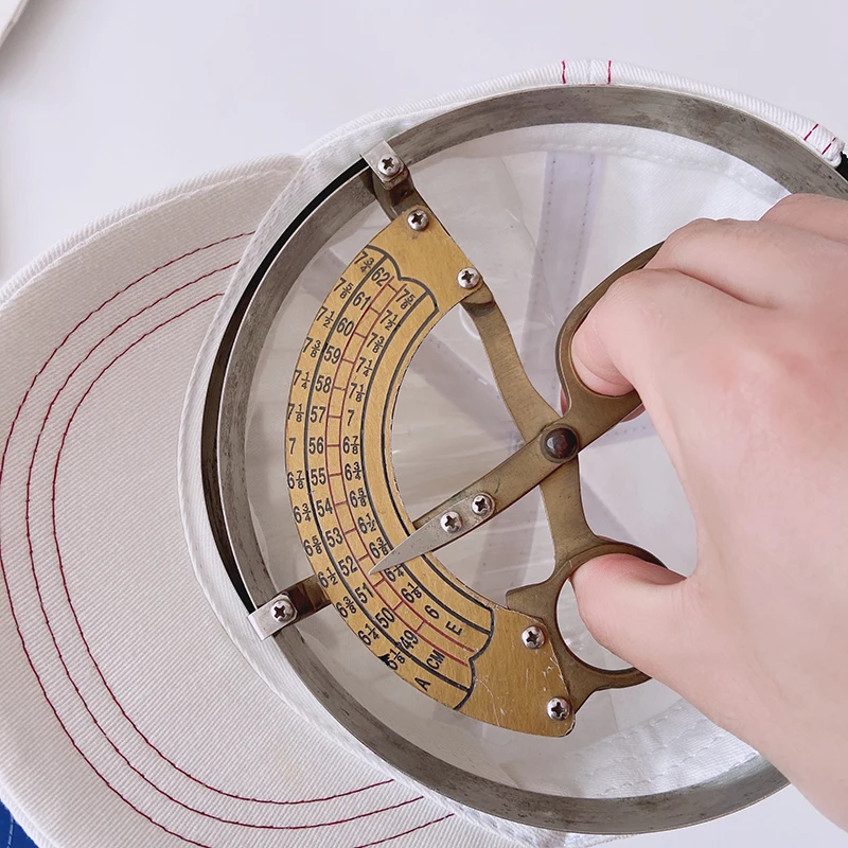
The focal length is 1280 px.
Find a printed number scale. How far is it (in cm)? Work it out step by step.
Position in the image: (372, 505)
Opposite edges: (368, 157), (491, 721)
Span in the image = sqrt((491 - 368)^2 + (721 - 157)^2) = 577 px
Real span ≈ 12.9 cm
Distance = focal length * real span / span in the image = 1280 * 12.9 / 577 = 28.6 cm
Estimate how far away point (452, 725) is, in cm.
30.8
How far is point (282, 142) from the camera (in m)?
0.388
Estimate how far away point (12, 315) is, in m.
0.299
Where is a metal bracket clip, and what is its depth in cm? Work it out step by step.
Position in the image: (288, 607)
Opposite edges: (253, 629), (321, 587)
Span in the image = sqrt((321 - 253)^2 + (629 - 587)^2) = 80 px
Real span ≈ 1.8 cm
Distance = focal length * real span / span in the image = 1280 * 1.8 / 80 = 28.8 cm
